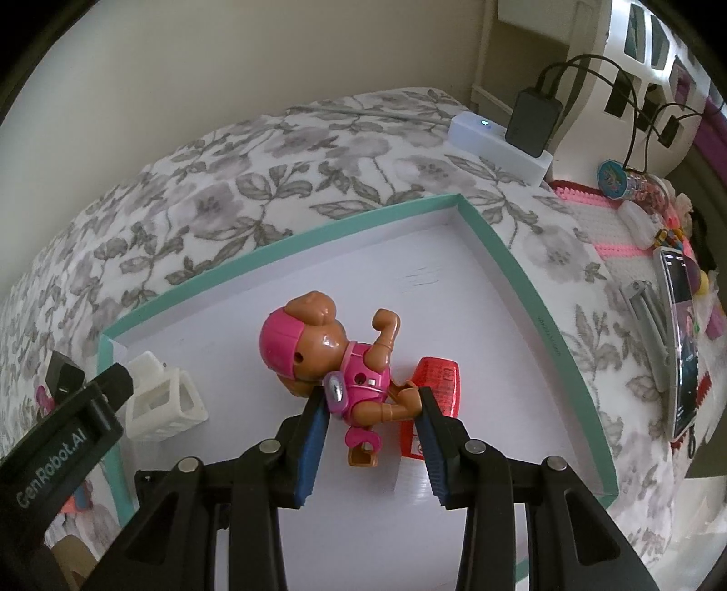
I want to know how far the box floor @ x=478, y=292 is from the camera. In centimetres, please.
17.7 centimetres
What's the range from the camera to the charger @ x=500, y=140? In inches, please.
8.7 inches
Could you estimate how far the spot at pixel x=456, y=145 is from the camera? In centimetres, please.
25.4 centimetres
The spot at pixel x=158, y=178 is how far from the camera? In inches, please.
10.4 inches
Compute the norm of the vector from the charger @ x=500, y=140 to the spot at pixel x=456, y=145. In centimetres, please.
5.2 centimetres
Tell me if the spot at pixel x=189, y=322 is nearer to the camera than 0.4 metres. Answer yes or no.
Yes
